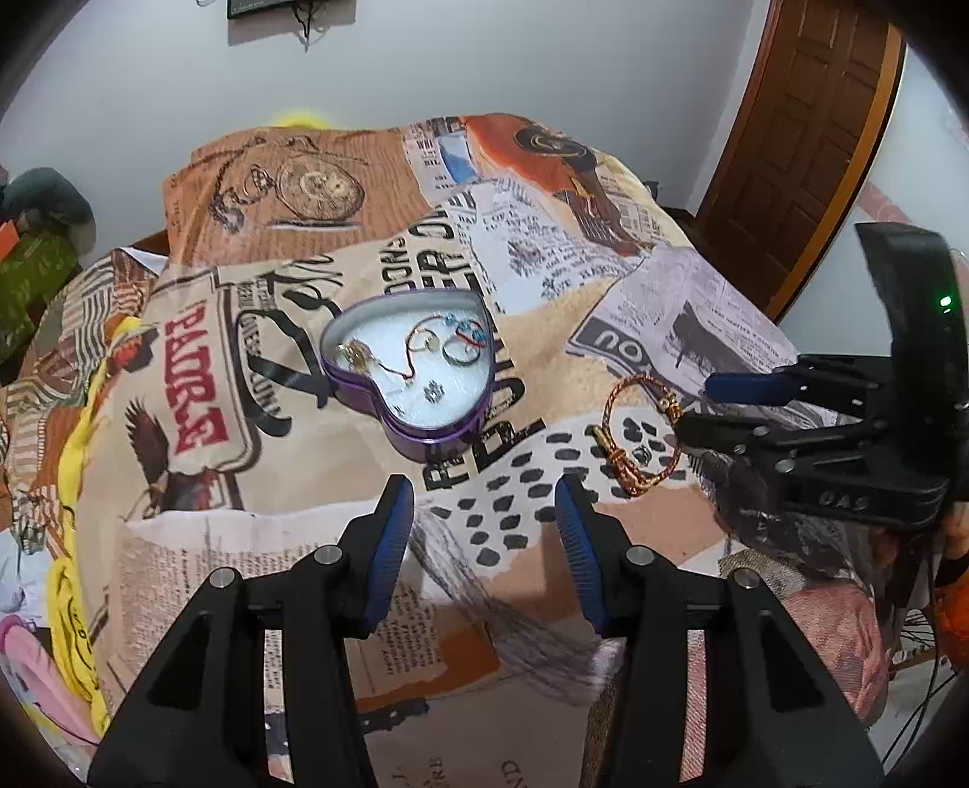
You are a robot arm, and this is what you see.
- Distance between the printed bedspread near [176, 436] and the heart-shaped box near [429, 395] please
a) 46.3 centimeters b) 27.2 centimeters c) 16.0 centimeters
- c
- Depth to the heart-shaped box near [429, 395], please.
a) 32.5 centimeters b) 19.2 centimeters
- b
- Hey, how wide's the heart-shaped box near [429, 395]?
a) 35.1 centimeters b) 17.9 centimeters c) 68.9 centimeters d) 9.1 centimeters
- d
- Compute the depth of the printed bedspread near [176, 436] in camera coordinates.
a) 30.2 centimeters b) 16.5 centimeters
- b
